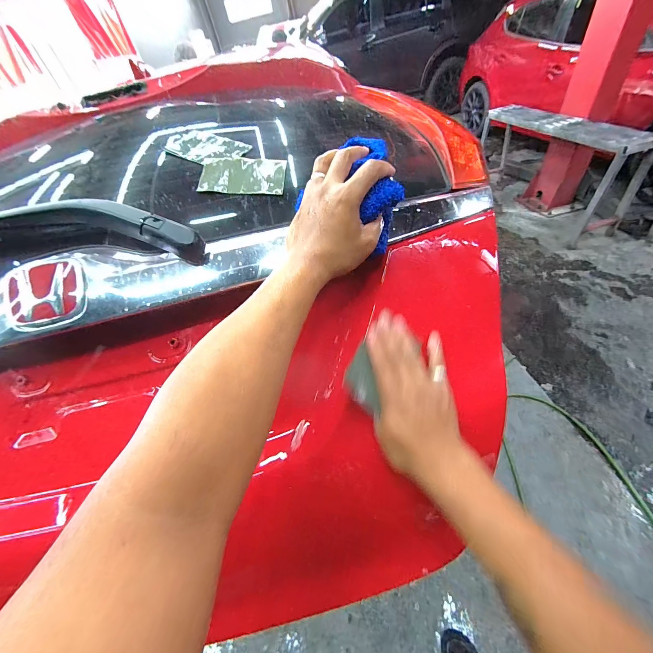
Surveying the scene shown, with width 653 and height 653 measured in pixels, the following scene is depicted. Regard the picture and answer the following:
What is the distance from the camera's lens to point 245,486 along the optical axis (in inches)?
8.54

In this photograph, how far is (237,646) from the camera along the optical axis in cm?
106.7

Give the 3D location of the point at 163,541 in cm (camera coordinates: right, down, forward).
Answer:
(-8.6, 11.3, 15.4)

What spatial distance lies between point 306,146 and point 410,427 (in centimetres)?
42.0

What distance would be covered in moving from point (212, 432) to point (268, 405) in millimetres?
54

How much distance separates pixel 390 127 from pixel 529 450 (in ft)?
4.823

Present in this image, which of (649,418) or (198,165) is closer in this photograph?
(198,165)

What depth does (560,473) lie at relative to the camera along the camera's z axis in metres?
1.229

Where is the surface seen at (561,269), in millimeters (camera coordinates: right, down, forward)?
(1748, -424, 2182)

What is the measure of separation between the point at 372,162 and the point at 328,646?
1.521 meters

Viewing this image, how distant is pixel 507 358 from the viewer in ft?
5.576

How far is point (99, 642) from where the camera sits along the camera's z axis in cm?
12.4

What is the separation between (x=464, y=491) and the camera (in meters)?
0.294

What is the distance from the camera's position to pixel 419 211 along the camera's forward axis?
1.341 ft

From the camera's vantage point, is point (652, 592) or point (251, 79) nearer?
point (251, 79)

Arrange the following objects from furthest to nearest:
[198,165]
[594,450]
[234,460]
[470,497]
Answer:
[594,450] → [198,165] → [470,497] → [234,460]

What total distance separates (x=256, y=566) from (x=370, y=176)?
1.567 ft

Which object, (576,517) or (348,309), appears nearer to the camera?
(348,309)

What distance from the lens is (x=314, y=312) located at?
1.334 ft

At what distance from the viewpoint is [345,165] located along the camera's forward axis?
32.4cm

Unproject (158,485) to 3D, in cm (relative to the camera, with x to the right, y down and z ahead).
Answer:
(-9.3, 8.8, 16.2)

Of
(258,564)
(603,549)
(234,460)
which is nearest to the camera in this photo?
(234,460)

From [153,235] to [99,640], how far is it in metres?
0.333
